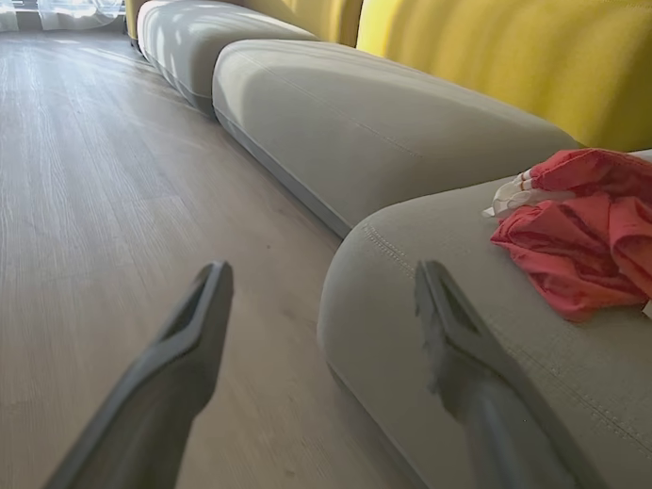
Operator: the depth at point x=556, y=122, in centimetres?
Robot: 113.4 centimetres
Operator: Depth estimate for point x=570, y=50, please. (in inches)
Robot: 42.3 inches
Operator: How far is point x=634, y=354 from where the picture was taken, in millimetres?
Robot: 411 millimetres
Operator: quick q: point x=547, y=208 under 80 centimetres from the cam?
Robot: yes
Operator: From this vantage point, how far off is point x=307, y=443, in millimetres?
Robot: 701 millimetres
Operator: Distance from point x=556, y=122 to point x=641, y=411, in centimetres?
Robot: 93.7 centimetres
